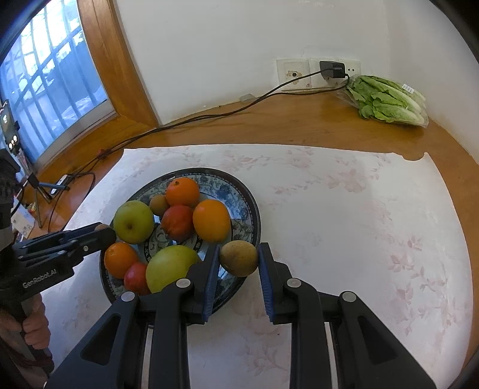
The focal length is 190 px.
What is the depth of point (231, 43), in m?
0.313
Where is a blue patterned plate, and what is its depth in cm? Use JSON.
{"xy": [220, 185], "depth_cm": 19.5}
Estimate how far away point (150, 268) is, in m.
0.110
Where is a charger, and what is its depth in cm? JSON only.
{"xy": [331, 69], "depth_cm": 30.6}
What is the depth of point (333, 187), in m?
0.178
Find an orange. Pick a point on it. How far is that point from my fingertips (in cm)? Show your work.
Where the fingertips would meet: at (241, 252), depth ≈ 12.9 cm
Orange: at (212, 222), depth ≈ 14.4 cm
Ahead = object depth - fingertip depth = 14.4 - 12.9 = 1.5 cm
Right of the fingertips ≈ -2.3 cm
Down from the fingertips ≈ -2.0 cm
Distance = √(ahead² + right² + down²) = √(1.5² + (-2.3)² + (-2.0)²) = 3.4 cm
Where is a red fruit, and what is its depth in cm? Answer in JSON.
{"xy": [177, 220], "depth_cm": 15.0}
